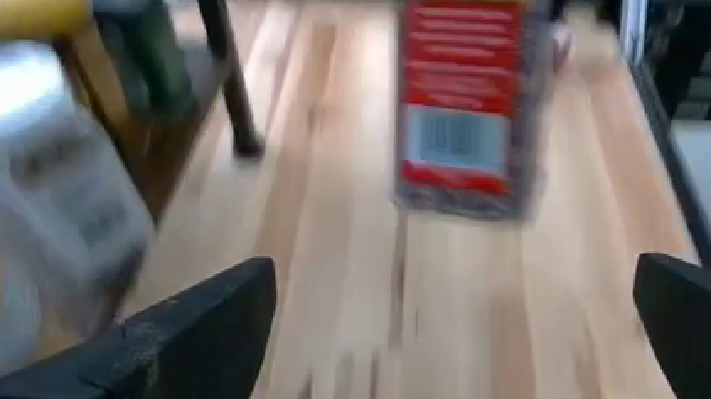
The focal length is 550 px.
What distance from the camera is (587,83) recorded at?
549 mm

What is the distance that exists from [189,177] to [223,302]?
41.9 centimetres

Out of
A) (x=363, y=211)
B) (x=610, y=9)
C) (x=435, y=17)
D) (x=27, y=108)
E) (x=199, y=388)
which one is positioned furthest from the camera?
(x=610, y=9)

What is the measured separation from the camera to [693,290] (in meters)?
0.084

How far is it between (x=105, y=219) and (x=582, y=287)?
32.3 cm

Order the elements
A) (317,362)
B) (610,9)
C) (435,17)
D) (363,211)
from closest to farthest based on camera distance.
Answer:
1. (435,17)
2. (317,362)
3. (363,211)
4. (610,9)

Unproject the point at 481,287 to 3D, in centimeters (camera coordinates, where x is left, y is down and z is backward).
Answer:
(-9.5, 6.6, -40.5)

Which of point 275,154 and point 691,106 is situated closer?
point 275,154

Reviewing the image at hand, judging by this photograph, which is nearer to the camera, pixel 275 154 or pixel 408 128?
pixel 408 128

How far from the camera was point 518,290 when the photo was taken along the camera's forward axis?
0.402 m

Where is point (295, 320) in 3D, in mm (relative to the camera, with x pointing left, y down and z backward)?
(41, 86, -396)

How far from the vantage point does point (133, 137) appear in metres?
0.342

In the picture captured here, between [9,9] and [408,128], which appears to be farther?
[9,9]

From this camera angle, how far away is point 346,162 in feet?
1.613

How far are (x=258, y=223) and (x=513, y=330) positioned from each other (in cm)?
21.6

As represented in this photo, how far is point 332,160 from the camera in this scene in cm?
49.4

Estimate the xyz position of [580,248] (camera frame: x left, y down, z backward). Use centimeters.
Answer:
(-18.0, 3.9, -42.3)

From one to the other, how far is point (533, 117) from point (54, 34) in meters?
0.237

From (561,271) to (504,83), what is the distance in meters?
0.294

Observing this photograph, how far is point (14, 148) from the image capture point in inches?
8.74

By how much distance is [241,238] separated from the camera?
1.454 ft

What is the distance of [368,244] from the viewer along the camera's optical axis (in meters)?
0.435

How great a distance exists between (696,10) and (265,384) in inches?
24.97
